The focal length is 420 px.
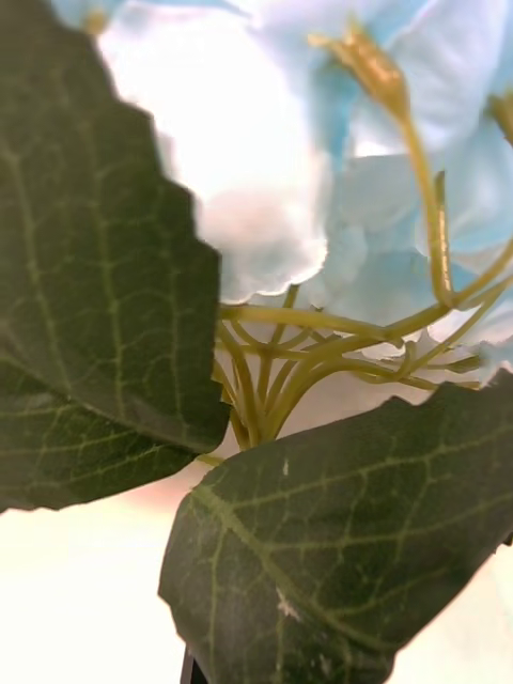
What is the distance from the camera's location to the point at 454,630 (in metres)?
0.14

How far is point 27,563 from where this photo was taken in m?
0.13

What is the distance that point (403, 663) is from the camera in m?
0.14

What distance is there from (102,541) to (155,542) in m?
0.02

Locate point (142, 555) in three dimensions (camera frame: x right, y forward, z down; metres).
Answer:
(-0.036, 0.135, 0.069)

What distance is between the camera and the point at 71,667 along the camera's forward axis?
133 mm

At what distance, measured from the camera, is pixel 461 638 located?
14.4cm

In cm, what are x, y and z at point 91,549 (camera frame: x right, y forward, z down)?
(-5.2, 13.4, 6.7)

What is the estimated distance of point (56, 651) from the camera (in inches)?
5.23

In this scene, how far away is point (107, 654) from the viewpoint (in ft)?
0.44

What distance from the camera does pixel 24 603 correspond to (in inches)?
5.20

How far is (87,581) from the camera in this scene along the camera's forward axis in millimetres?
134

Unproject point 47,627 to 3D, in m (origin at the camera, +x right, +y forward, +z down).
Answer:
(-0.066, 0.133, 0.092)
